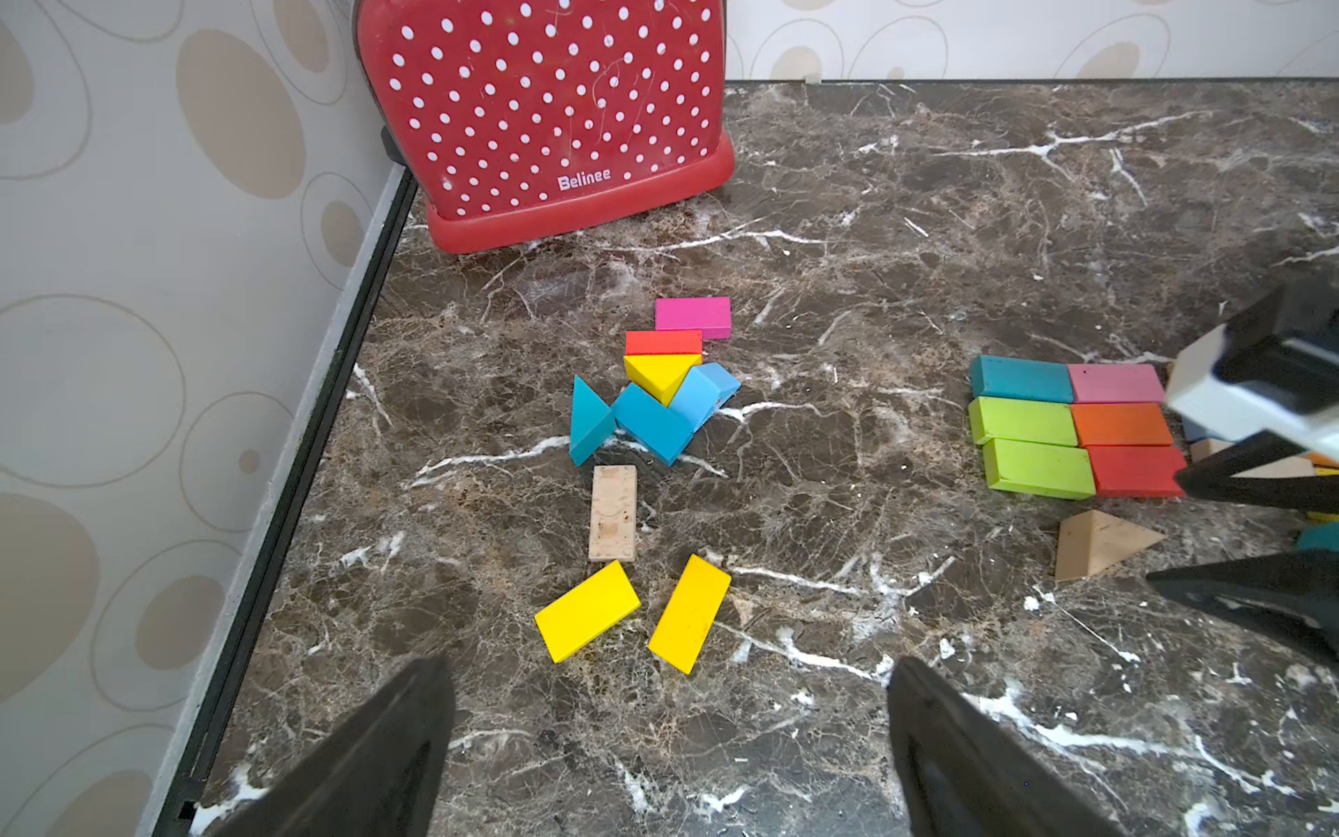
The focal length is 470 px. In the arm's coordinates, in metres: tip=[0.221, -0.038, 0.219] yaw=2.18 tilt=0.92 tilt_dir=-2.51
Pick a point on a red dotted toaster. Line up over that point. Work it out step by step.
Red dotted toaster: at (551, 106)
Where the gripper would land: (676, 666)
Gap right in the picture ≈ -0.081 m
Gap up in the picture ≈ 0.335 m
Picture right, in the arm's axes = (cos(yaw), sin(yaw)) = (cos(2.18), sin(2.18)) = (-0.572, 0.820)
Picture up, in the arm's axes = (-sin(yaw), cos(yaw)) = (-0.820, -0.572)
Move = gap right × picture right + gap up × picture up = -0.081 × (-0.572, 0.820) + 0.335 × (-0.820, -0.572) = (-0.228, -0.258) m
Goal = tip + move = (0.221, -0.038) + (-0.228, -0.258) = (-0.007, -0.296) m
Length of the move = √((-0.228)² + (-0.258)²) = 0.344 m
Lined up before moving (within 0.02 m)? 0.344 ≥ 0.02, so no
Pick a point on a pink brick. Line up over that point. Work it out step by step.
Pink brick: at (681, 315)
Where the gripper would land: (676, 666)
Gap right in the picture ≈ 0.008 m
Gap up in the picture ≈ 0.236 m
Picture right, in the arm's axes = (cos(yaw), sin(yaw)) = (cos(2.18), sin(2.18)) = (-0.572, 0.820)
Picture up, in the arm's axes = (-sin(yaw), cos(yaw)) = (-0.820, -0.572)
Move = gap right × picture right + gap up × picture up = 0.008 × (-0.572, 0.820) + 0.236 × (-0.820, -0.572) = (-0.198, -0.128) m
Goal = tip + move = (0.221, -0.038) + (-0.198, -0.128) = (0.023, -0.166) m
Length of the move = √((-0.198)² + (-0.128)²) = 0.236 m
Lined up before moving (within 0.02 m)? 0.236 ≥ 0.02, so no
